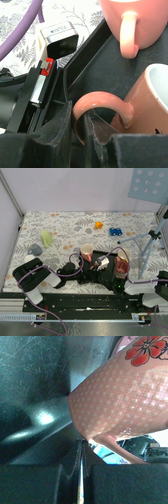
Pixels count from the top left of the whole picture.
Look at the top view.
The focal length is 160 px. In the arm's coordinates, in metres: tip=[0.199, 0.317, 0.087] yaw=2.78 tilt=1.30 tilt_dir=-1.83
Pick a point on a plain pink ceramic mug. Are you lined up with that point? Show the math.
Plain pink ceramic mug: at (143, 19)
Going straight down, the gripper lands at: (101, 121)
Error right in the image ≈ 0.070 m
Error up in the image ≈ 0.084 m
Image right, in the arm's axes = (cos(yaw), sin(yaw)) = (cos(2.78), sin(2.78)) = (-0.935, 0.354)
Image up, in the arm's axes = (-sin(yaw), cos(yaw)) = (-0.354, -0.935)
Move = error right * image right + error up * image up = 0.070 * (-0.935, 0.354) + 0.084 * (-0.354, -0.935) = (-0.095, -0.054) m
Goal = tip + move = (0.199, 0.317) + (-0.095, -0.054) = (0.104, 0.263) m
Length of the move = sqrt((-0.095)^2 + (-0.054)^2) = 0.109 m
Lined up (within 0.02 m)? 0.109 >= 0.02, so no
